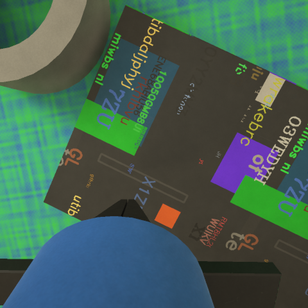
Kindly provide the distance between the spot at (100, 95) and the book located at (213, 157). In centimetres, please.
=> 8.8
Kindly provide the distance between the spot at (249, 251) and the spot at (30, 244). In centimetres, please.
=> 17.8
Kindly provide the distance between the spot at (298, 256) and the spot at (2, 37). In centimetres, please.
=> 27.2
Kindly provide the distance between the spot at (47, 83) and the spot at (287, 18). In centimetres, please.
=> 17.0
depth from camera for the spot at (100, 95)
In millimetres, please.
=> 147
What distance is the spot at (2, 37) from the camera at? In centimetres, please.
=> 16.3
